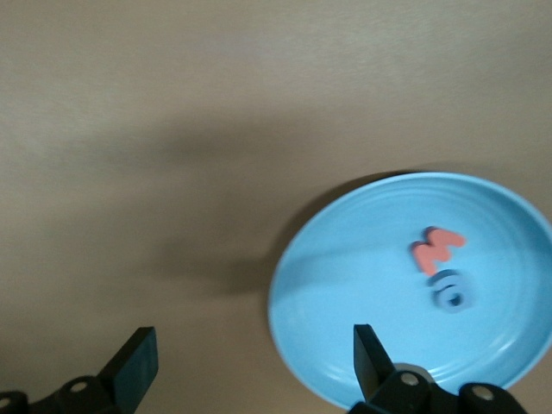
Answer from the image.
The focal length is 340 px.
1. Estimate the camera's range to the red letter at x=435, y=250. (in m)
0.224 metres
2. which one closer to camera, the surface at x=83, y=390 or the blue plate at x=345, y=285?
the surface at x=83, y=390
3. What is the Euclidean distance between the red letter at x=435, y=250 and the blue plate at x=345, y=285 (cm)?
6.6 centimetres
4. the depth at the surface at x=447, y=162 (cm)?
21.8 centimetres
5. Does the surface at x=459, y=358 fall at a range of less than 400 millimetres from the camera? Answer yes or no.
yes
